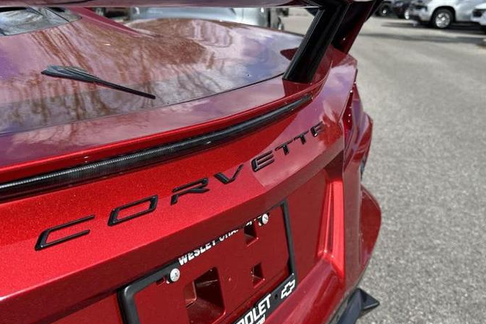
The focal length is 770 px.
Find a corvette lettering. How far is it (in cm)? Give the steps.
Pixel: (176, 197)
Edge pixels: (35, 249), (322, 130)
Apparent size = sqrt((322 - 35)^2 + (249 - 130)^2) = 311 px
True size: about 43.5 cm
Depth = focal length * true size / apparent size = 770 * 43.5 / 311 = 107.7 cm
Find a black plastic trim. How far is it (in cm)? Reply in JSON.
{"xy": [112, 163], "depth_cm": 106.3}
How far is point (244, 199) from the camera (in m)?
1.135
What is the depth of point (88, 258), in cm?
104.3
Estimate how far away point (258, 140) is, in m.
1.165
